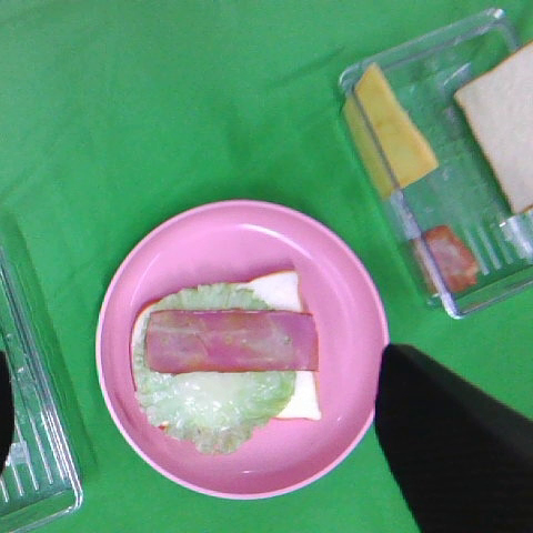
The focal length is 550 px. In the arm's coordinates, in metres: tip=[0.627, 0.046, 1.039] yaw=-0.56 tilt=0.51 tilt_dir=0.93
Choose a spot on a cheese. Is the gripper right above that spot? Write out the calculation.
Cheese: pixel (379, 116)
Going straight down, the gripper lands at: (166, 343)
Gap right in the picture ≈ 0.145 m
Gap up in the picture ≈ 0.160 m
Picture right, in the arm's axes = (cos(yaw), sin(yaw)) = (cos(-0.56), sin(-0.56)) = (0.847, -0.531)
Picture up, in the arm's axes = (-sin(yaw), cos(yaw)) = (0.531, 0.847)
Move = gap right × picture right + gap up × picture up = 0.145 × (0.847, -0.531) + 0.160 × (0.531, 0.847) = (0.208, 0.059) m
Target = tip + move = (0.627, 0.046) + (0.208, 0.059) = (0.835, 0.105) m
Distance to move = √(0.208² + 0.059²) = 0.216 m
Lined up (within 0.02 m)? 0.216 ≥ 0.02, so no
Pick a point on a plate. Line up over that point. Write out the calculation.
Plate: pixel (235, 239)
Going straight down, the gripper lands at: (166, 343)
Gap right in the picture ≈ 0.053 m
Gap up in the picture ≈ 0.079 m
Picture right, in the arm's axes = (cos(yaw), sin(yaw)) = (cos(-0.56), sin(-0.56)) = (0.847, -0.531)
Picture up, in the arm's axes = (-sin(yaw), cos(yaw)) = (0.531, 0.847)
Move = gap right × picture right + gap up × picture up = 0.053 × (0.847, -0.531) + 0.079 × (0.531, 0.847) = (0.087, 0.039) m
Target = tip + move = (0.627, 0.046) + (0.087, 0.039) = (0.714, 0.085) m
Distance to move = √(0.087² + 0.039²) = 0.095 m
Lined up before moving (within 0.02 m)? 0.095 ≥ 0.02, so no
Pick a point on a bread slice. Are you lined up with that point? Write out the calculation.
Bread slice: pixel (504, 104)
Going straight down, the gripper lands at: (166, 343)
Gap right in the picture ≈ 0.249 m
Gap up in the picture ≈ 0.179 m
Picture right, in the arm's axes = (cos(yaw), sin(yaw)) = (cos(-0.56), sin(-0.56)) = (0.847, -0.531)
Picture up, in the arm's axes = (-sin(yaw), cos(yaw)) = (0.531, 0.847)
Move = gap right × picture right + gap up × picture up = 0.249 × (0.847, -0.531) + 0.179 × (0.531, 0.847) = (0.306, 0.019) m
Target = tip + move = (0.627, 0.046) + (0.306, 0.019) = (0.933, 0.065) m
Distance to move = √(0.306² + 0.019²) = 0.307 m
Lined up (within 0.02 m)? 0.307 ≥ 0.02, so no
